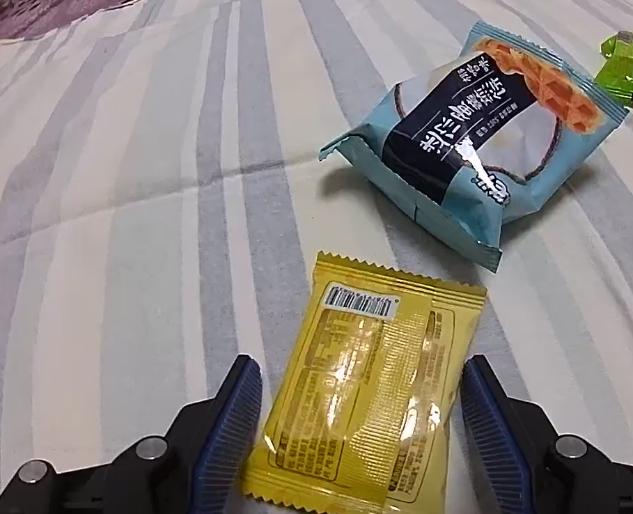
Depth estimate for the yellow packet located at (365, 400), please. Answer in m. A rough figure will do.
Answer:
0.11 metres
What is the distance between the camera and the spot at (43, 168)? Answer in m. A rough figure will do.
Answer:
0.20 metres
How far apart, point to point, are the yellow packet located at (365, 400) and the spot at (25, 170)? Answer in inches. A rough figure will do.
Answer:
9 inches
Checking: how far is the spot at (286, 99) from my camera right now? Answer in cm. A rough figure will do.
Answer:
21 centimetres
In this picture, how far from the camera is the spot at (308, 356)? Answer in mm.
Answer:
123 millimetres
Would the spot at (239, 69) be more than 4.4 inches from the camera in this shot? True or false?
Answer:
true
